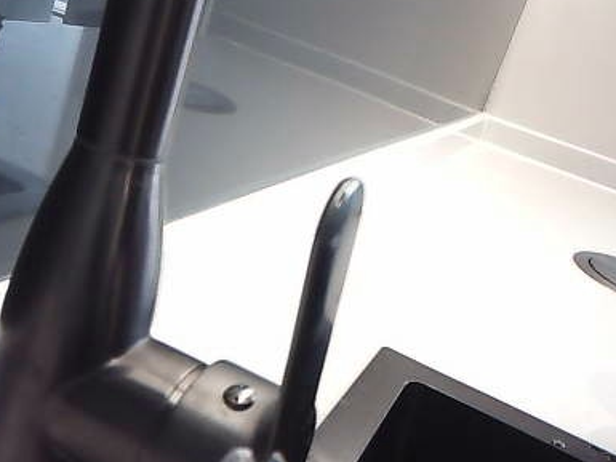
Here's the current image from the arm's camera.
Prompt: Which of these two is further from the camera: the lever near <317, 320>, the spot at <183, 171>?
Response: spot at <183, 171>

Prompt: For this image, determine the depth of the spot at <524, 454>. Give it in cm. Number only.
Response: 41.1

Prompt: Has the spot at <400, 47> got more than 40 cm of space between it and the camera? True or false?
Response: true

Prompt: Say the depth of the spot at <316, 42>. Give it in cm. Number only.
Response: 52.2

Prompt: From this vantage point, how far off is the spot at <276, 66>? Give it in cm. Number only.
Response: 47.9

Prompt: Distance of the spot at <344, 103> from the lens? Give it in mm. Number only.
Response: 632

